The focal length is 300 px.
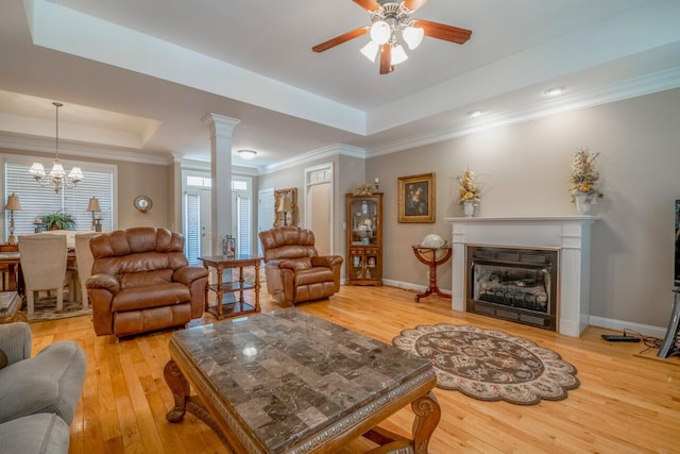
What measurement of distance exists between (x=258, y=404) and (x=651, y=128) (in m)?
4.39

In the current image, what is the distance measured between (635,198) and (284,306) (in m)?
4.36

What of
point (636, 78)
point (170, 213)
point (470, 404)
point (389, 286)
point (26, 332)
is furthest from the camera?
point (170, 213)

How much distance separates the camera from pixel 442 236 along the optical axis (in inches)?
191

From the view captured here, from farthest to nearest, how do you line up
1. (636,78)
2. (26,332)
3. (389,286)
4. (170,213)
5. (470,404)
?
1. (170,213)
2. (389,286)
3. (636,78)
4. (470,404)
5. (26,332)

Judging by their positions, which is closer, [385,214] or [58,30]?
[58,30]

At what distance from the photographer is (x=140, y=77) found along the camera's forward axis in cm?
309

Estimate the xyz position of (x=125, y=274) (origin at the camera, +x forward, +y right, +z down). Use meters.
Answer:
(3.46, -2.46, 0.55)

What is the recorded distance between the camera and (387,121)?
4.73m

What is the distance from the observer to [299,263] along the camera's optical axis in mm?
4676

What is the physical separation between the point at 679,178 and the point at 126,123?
7.71 m

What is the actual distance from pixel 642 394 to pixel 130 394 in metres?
3.54

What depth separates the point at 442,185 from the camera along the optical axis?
4.88m

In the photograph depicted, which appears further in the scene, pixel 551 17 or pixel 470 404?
pixel 551 17

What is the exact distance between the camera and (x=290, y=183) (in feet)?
23.5

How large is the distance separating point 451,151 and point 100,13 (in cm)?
447

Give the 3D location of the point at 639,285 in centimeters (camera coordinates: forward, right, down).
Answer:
(319, 316, 62)

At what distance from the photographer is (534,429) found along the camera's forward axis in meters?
1.75

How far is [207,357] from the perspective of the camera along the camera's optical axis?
1.51 meters

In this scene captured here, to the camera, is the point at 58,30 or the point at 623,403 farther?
the point at 58,30

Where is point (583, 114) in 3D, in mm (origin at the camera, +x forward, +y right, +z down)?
(3529, 2852, -1317)

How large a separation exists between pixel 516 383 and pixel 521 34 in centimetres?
320

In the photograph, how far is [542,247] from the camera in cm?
342
